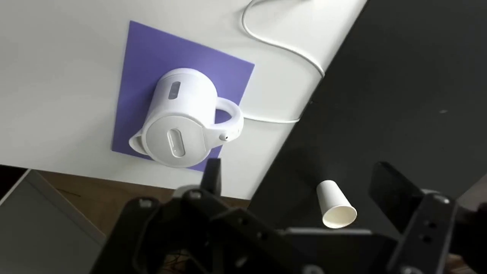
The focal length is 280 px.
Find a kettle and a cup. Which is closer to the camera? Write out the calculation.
Kettle: pixel (186, 95), depth ≈ 48.8 cm
Cup: pixel (331, 201), depth ≈ 70.8 cm
Comparison: 48.8 < 70.8
Closer: kettle
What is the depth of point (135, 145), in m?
0.48
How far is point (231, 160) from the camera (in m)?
0.73
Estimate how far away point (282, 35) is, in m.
0.56
